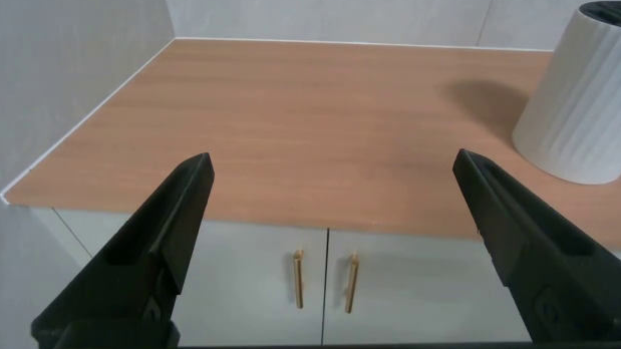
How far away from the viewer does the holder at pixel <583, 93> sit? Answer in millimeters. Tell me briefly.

The camera sees the holder at pixel <583, 93> at a depth of 399mm.

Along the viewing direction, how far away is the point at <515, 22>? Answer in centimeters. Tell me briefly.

The point at <515, 22> is at a depth of 75.5cm.

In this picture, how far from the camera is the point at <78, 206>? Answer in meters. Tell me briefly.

The distance from the camera to the point at <78, 206> is 0.409m.

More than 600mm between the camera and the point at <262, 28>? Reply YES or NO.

YES

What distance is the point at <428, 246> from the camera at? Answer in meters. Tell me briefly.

Seen from the camera, the point at <428, 246> lies at a depth of 0.385m.

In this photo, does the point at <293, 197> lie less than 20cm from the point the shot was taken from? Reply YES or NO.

NO

